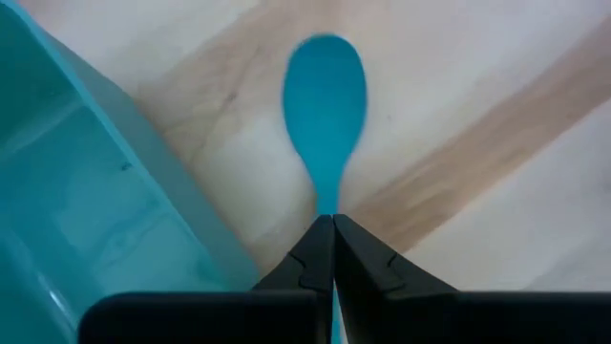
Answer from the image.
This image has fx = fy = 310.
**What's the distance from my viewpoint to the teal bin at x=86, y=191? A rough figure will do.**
~14cm

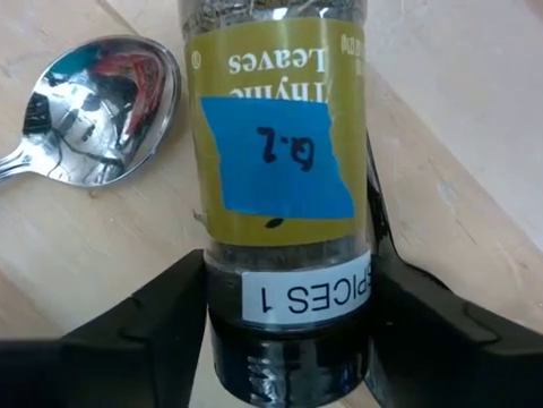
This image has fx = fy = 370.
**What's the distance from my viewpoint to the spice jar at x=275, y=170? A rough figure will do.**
~8cm

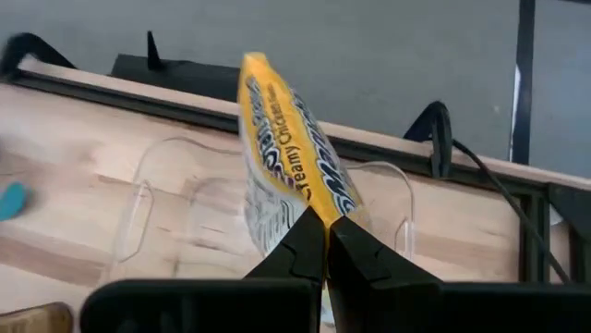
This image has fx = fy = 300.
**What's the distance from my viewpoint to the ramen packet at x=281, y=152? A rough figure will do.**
~12cm

